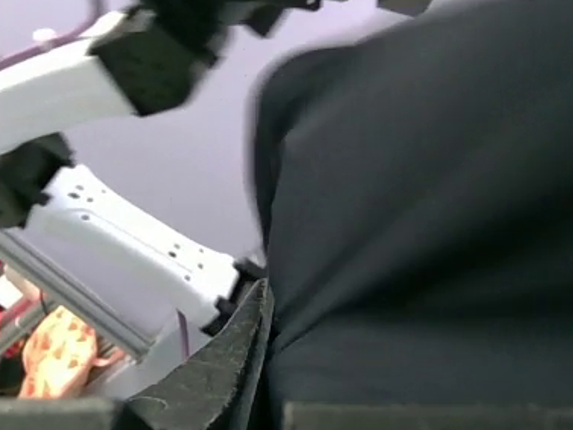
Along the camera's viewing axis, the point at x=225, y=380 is 8 centimetres out.
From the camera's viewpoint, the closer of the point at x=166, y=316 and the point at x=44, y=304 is the point at x=166, y=316.
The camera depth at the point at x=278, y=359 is 9 centimetres.
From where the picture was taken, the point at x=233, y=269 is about 61 centimetres away.
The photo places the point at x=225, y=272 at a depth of 60 centimetres.
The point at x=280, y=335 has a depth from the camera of 10 centimetres.
